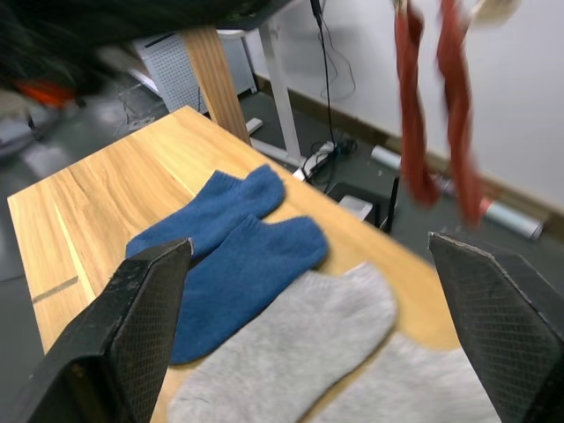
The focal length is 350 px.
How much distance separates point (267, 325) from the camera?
273 mm

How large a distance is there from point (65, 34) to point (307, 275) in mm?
238

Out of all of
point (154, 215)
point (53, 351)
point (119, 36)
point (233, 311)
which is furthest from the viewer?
point (154, 215)

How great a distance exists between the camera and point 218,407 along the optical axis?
241 mm

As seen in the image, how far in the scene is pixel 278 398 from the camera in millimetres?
238

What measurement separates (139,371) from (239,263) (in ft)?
0.81

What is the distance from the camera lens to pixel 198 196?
1.276 ft

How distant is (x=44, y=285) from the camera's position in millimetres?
354

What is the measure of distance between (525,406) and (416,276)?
0.23 meters

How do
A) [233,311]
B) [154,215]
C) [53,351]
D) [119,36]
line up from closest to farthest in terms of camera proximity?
1. [53,351]
2. [119,36]
3. [233,311]
4. [154,215]

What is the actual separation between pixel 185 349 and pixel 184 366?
0.041 ft

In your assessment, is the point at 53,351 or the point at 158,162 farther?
the point at 158,162

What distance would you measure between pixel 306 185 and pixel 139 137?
29.1 cm

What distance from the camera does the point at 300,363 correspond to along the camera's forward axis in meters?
0.25

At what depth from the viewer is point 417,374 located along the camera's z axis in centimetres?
23.4

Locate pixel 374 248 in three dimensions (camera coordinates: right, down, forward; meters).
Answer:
(0.083, 0.035, 0.311)

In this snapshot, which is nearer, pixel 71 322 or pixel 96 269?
pixel 71 322

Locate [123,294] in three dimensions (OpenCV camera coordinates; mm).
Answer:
(-32, 17, 68)

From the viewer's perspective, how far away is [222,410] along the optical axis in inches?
9.44

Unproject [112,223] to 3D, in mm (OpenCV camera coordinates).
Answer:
(-196, 16, 396)

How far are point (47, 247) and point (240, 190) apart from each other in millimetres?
236

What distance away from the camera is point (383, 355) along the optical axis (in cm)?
24.7

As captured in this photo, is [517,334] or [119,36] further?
[119,36]
